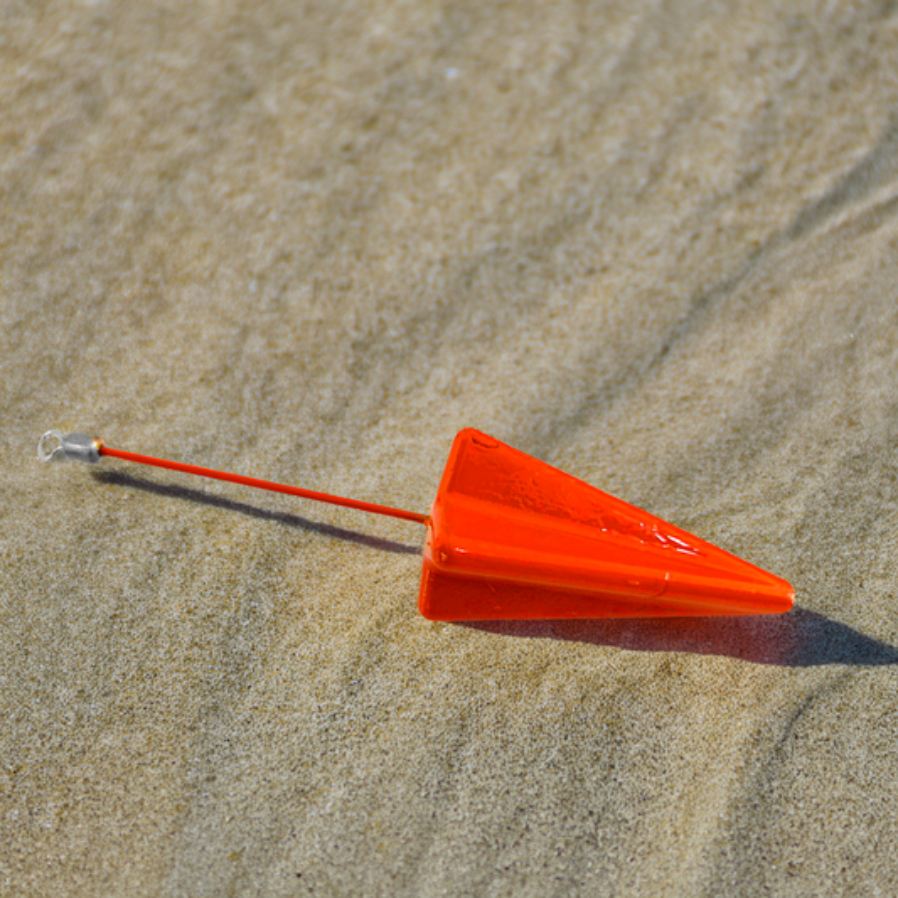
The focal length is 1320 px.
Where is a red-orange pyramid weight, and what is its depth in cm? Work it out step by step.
Location: (566, 551)
Opposite edges: (428, 521), (792, 598)
Size in pixels = √((792 - 428)² + (598 - 521)²) = 372 px
Physical size ≈ 7.3 cm
Distance = focal length · physical size / size in pixels = 1320 · 7.3 / 372 = 25.9 cm
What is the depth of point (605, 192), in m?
0.334
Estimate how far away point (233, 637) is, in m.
0.265
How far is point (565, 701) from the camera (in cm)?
25.6
